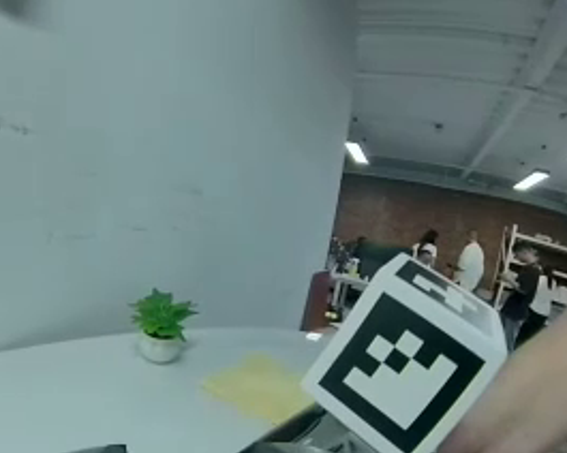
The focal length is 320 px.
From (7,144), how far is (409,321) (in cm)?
47.1

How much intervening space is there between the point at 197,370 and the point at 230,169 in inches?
22.85

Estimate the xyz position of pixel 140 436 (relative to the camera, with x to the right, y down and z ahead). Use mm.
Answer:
(-137, 211, 255)

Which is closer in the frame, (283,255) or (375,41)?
(283,255)

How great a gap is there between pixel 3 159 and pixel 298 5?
4.035 ft

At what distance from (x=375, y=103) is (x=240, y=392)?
443.0 centimetres

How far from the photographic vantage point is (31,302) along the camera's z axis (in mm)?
367

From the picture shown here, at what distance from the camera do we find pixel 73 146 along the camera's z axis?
1.393ft

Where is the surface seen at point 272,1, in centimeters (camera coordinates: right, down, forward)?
(-0.1, -72.8, 98.6)

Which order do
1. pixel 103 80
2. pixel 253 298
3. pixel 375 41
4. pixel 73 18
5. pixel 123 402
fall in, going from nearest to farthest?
pixel 123 402
pixel 73 18
pixel 103 80
pixel 253 298
pixel 375 41

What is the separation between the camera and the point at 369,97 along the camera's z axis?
409.2 centimetres

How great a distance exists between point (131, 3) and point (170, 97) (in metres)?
0.19

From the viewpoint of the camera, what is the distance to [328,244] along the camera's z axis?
2159mm

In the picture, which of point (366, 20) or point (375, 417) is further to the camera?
point (366, 20)

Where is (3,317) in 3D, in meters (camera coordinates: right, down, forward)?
(-0.383, 0.114, 0.323)

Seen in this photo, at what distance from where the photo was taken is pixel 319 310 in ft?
7.08

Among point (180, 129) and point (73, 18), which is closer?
point (73, 18)

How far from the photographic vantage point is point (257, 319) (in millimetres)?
1215

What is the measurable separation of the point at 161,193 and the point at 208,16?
0.44 m

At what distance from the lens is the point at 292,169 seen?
51.94 inches

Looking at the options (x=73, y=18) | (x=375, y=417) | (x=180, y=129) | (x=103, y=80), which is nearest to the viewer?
(x=375, y=417)

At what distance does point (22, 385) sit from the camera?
0.27 meters

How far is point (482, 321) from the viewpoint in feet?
0.46
